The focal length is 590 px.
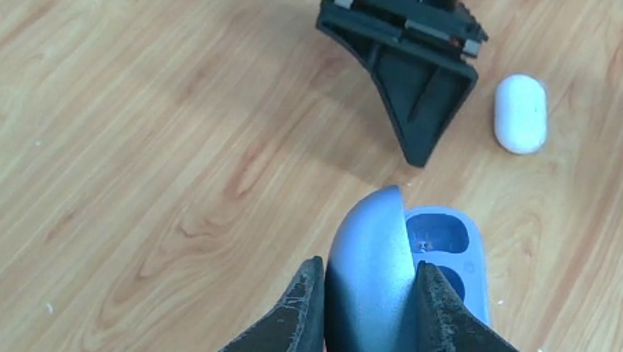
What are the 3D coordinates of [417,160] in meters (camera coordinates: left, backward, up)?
(-0.072, -0.393, 0.010)

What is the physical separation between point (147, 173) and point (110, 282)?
0.271ft

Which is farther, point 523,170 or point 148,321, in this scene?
point 523,170

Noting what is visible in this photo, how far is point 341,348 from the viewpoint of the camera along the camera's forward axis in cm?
12.7

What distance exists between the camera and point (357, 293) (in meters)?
0.130

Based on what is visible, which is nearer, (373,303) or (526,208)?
(373,303)

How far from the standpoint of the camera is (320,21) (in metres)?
0.339

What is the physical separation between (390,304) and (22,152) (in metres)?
0.391

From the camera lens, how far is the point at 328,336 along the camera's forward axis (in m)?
0.130

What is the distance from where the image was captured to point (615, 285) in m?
0.392

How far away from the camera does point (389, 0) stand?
33.3 centimetres

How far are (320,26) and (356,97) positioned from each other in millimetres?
134

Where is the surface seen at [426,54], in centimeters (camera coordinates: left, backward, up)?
(-6.8, -34.7, 7.1)

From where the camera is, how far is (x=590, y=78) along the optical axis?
1.564ft

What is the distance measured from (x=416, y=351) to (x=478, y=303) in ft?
0.120

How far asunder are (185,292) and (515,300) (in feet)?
0.723

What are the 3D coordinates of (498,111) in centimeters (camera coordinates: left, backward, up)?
(-14.3, -44.2, 4.9)

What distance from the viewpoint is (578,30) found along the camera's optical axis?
502 millimetres

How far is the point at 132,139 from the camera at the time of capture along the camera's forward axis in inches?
17.81

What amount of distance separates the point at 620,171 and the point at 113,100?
391 mm

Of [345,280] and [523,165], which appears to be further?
[523,165]

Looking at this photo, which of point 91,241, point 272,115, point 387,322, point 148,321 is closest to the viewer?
point 387,322

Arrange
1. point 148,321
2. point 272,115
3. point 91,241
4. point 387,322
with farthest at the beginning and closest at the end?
point 272,115 > point 91,241 > point 148,321 > point 387,322
